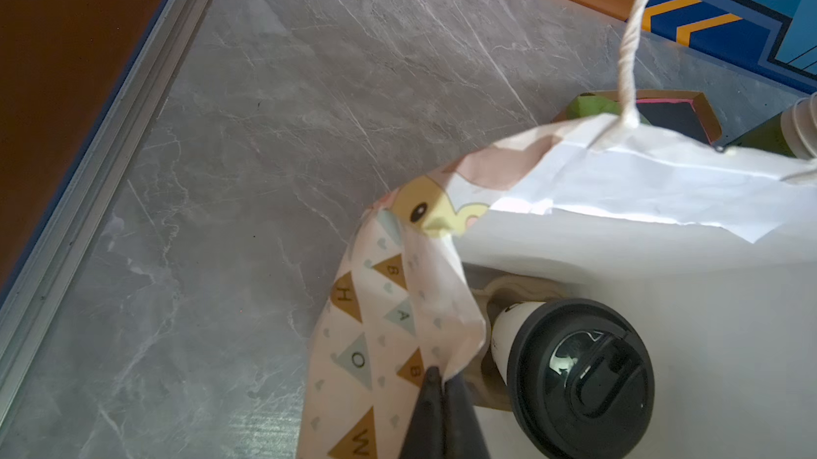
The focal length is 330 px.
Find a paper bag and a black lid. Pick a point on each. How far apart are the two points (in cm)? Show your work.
Paper bag: pixel (648, 192), depth ≈ 11.3 cm
Black lid: pixel (582, 382), depth ≈ 19.8 cm
Difference in the image plane ≈ 10.6 cm
Depth difference = 19.8 - 11.3 = 8.5 cm
Distance = sqrt(difference in the image plane^2 + depth difference^2) = sqrt(10.6^2 + 8.5^2) = 13.6 cm
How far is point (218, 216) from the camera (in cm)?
29.2
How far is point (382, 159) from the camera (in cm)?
35.0
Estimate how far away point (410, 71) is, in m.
0.40
